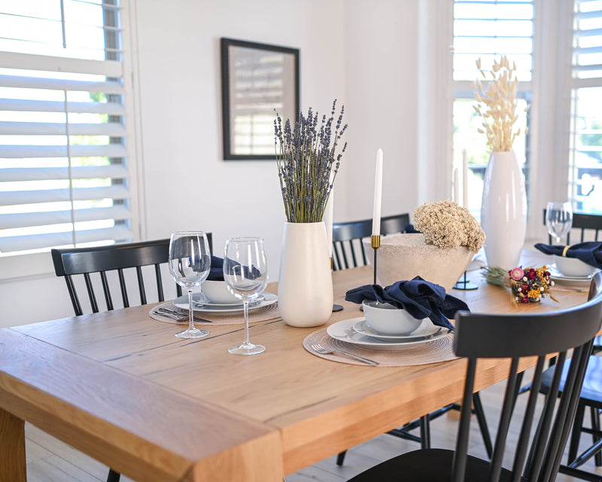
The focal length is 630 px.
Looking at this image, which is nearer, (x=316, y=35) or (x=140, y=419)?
(x=140, y=419)

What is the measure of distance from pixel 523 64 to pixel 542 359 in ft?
11.2

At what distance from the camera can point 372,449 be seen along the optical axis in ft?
8.27

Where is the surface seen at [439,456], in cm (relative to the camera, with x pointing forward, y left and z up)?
(139, -30, -47)

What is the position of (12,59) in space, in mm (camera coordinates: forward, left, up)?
(2629, 1195, 749)

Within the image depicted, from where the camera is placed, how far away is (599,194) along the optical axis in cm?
388

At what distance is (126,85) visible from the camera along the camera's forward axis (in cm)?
299

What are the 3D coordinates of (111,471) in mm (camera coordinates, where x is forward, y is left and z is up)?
(1725, 514, -627)

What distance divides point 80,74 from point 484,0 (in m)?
2.45

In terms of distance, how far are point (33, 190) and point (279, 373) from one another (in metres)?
2.01

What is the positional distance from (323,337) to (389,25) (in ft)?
10.0

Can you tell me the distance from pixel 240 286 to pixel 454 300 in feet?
1.52

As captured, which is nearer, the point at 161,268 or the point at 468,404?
the point at 468,404

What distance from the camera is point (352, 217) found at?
4.21 metres

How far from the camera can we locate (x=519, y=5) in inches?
154

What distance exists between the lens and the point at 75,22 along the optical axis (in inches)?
110

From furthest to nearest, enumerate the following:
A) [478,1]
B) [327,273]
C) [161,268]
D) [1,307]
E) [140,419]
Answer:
[478,1], [161,268], [1,307], [327,273], [140,419]

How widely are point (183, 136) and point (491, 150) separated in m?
1.66

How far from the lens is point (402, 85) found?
3934 mm

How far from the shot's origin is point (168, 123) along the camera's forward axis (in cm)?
320

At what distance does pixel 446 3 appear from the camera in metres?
3.83

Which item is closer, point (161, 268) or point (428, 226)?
point (428, 226)

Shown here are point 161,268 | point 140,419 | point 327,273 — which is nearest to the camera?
point 140,419
